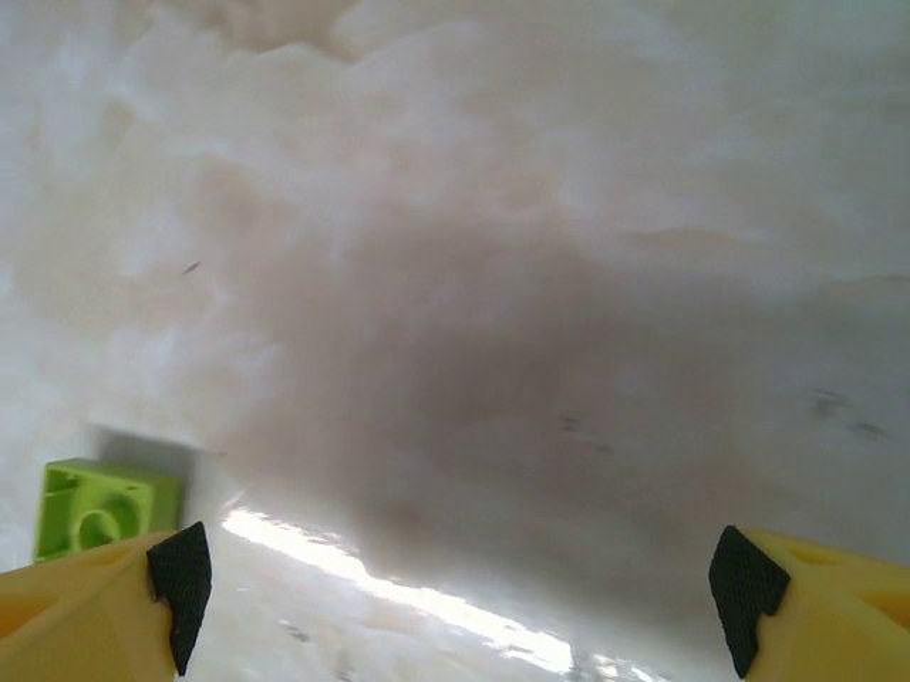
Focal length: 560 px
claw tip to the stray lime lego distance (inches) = 4.0
